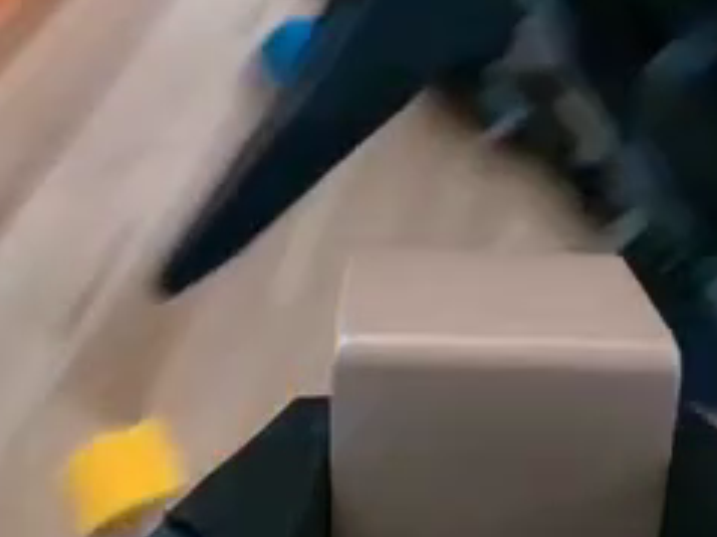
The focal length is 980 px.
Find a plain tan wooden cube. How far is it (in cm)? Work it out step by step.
Location: (507, 354)
Edge pixels: (332, 438), (670, 438)
Size in the image = 670 - 332 = 338 px
Physical size ≈ 3.1 cm
Depth = focal length * physical size / size in the image = 980 * 3.1 / 338 = 9.0 cm
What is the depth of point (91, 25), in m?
0.52
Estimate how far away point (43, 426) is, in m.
0.40
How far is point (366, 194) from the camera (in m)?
0.60
